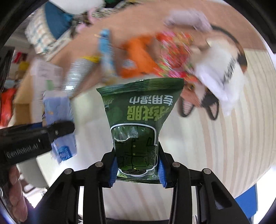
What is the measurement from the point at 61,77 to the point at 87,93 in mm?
107

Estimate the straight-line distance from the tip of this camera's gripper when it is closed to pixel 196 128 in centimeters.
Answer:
8.9

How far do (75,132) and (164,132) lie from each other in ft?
0.560

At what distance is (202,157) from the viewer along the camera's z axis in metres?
0.136

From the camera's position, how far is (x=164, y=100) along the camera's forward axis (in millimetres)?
72

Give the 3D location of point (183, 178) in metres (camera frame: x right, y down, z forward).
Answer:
(0.030, 0.039, 0.056)

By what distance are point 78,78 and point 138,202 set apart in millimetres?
280

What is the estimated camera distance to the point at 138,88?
0.076 meters

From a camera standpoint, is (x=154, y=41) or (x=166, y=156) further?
(x=154, y=41)

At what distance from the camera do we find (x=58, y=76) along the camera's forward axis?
0.191 m

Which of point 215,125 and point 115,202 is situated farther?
point 115,202

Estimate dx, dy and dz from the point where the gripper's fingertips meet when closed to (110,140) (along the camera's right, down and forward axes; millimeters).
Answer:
(-45, 2, 41)

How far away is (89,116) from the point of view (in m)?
0.178

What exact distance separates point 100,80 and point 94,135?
0.316 feet

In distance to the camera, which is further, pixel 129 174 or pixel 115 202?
pixel 115 202

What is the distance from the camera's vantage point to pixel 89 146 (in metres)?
0.182

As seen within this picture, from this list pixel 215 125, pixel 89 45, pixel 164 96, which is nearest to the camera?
pixel 164 96

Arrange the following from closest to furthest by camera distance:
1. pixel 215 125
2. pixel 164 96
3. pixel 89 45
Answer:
pixel 164 96 → pixel 215 125 → pixel 89 45

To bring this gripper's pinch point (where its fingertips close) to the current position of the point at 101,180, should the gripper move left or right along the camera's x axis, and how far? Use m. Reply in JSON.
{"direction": "left", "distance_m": 0.025}

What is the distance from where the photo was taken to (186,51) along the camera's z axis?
0.132 metres

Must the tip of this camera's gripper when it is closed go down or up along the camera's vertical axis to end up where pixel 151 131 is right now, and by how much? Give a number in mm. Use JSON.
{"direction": "up", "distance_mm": 26}

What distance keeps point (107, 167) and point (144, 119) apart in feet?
0.151

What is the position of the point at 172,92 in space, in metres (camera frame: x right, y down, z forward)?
(0.025, -0.018, 0.072)

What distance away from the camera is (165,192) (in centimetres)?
15.2

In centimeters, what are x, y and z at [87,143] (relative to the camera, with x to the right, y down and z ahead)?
(-9.5, 5.0, 18.3)

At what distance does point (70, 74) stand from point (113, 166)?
20.3cm

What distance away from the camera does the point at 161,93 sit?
0.239 feet
